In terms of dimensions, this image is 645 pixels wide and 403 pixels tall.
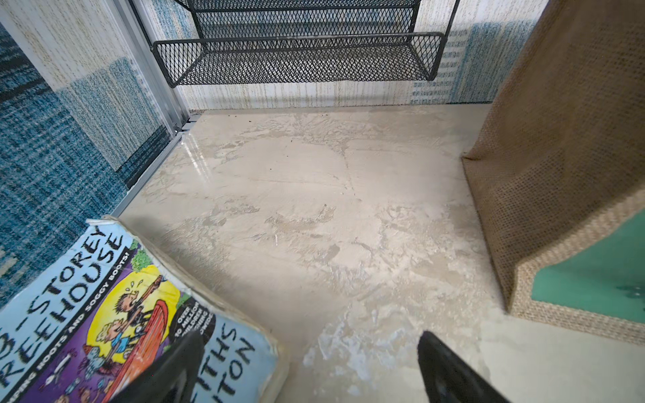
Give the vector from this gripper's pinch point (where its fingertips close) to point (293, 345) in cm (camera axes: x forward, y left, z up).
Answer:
(5.6, 1.3, -4.4)

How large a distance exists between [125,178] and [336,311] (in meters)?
0.363

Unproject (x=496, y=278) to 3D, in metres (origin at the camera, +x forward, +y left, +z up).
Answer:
(0.176, -0.145, -0.061)

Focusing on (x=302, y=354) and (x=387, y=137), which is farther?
(x=387, y=137)

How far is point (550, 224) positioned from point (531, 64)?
13.5 centimetres

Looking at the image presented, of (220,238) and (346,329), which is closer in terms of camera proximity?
(346,329)

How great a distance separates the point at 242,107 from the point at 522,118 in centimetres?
39.6

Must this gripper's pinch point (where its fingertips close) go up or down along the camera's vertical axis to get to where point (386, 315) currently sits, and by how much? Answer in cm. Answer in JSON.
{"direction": "down", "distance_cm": 2.9}

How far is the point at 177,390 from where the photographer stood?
79 mm

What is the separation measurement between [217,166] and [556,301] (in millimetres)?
330

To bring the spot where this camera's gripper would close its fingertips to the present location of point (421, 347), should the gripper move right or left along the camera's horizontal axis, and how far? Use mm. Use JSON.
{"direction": "right", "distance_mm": 45}

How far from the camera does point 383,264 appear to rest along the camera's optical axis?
0.601 feet

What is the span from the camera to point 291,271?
0.185 m

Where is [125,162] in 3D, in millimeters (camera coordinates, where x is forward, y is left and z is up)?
(342, 282, 48)

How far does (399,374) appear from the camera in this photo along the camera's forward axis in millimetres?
138

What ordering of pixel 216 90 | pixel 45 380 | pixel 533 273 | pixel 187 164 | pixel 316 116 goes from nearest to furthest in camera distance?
1. pixel 45 380
2. pixel 533 273
3. pixel 187 164
4. pixel 316 116
5. pixel 216 90

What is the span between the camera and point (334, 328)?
0.157 m

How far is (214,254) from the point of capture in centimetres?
20.1

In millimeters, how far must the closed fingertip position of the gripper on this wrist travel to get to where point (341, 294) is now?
81

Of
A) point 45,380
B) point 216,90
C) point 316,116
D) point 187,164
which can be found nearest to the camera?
point 45,380

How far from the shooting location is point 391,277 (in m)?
0.177

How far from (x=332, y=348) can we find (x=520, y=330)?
0.410ft

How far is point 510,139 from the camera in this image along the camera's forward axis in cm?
21.5

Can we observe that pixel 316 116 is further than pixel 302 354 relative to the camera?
Yes

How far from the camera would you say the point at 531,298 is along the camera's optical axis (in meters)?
0.158

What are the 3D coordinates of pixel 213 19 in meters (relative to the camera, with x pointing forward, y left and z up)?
(0.355, 0.155, 0.260)

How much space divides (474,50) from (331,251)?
1.297 ft
